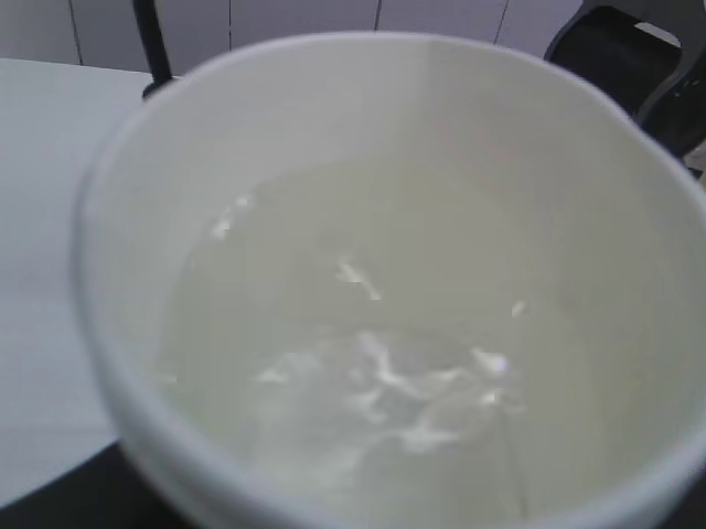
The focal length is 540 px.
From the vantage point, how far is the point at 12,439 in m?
0.278

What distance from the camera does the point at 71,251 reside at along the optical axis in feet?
1.259

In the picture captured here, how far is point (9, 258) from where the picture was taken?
371 mm

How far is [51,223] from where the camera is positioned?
1.325 feet

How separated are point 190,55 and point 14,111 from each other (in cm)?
80.8

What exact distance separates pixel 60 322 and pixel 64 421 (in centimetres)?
7.2

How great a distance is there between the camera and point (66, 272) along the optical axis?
14.56 inches

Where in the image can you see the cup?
(364,110)

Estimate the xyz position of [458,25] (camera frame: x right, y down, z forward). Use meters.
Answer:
(0.253, -0.532, 1.315)

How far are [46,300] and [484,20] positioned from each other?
49.64 inches

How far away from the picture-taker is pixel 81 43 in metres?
1.218

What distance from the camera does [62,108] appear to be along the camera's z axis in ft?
1.735

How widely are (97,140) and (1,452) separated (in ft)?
1.002

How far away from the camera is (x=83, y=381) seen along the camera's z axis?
30.9 centimetres

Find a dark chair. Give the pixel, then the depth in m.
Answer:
(629,56), 0.274 m

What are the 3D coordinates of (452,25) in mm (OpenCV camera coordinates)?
(239, -530, 1310)

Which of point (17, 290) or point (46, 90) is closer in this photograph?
point (17, 290)

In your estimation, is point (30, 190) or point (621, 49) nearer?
point (621, 49)
